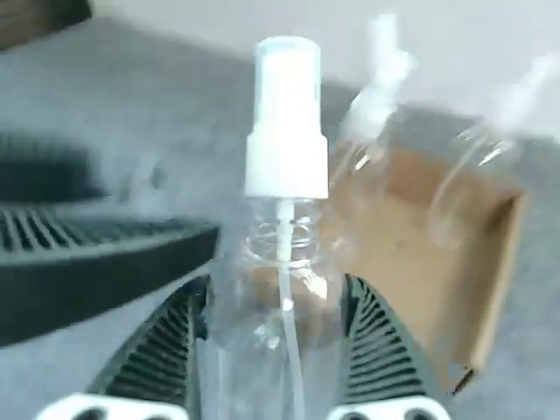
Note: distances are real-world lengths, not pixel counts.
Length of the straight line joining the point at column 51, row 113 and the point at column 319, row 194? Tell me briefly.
About 46.7cm, straight-line.

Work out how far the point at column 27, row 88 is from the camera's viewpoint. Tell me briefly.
About 50.4cm from the camera.

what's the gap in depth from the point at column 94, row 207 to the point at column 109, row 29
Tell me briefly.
Estimated 27.4cm.

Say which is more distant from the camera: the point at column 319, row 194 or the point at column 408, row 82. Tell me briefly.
Looks like the point at column 408, row 82.

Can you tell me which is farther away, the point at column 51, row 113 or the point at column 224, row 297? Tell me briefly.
Probably the point at column 51, row 113.

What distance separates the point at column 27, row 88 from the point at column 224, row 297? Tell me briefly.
Roughly 53.2cm.

